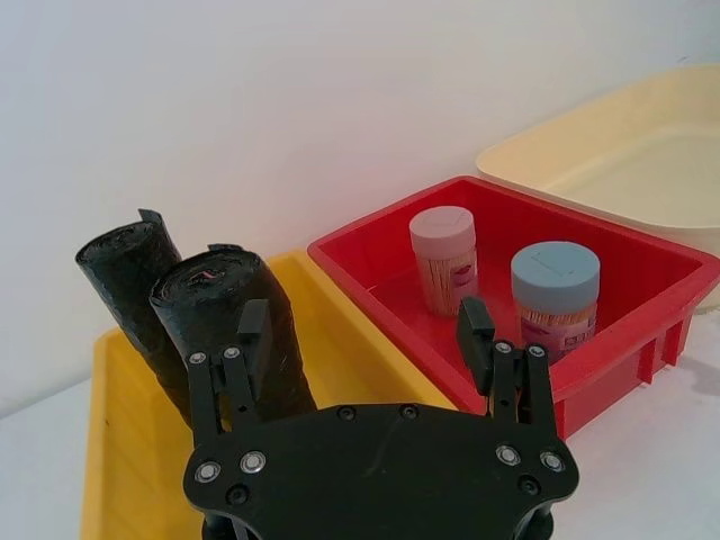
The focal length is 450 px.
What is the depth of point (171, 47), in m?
0.35
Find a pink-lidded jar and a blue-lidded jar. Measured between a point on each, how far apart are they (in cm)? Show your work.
Pink-lidded jar: at (442, 264), depth ≈ 35.7 cm
Blue-lidded jar: at (555, 300), depth ≈ 26.6 cm
Offset in the image plane ≈ 5.6 cm
Depth offset = 35.7 − 26.6 = 9.1 cm
Total distance = √(offset in the image plane² + depth offset²) = √(5.6² + 9.1²) = 10.7 cm
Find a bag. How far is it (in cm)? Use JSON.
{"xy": [224, 311], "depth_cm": 18.7}
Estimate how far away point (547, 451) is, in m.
0.11
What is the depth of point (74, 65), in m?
0.32
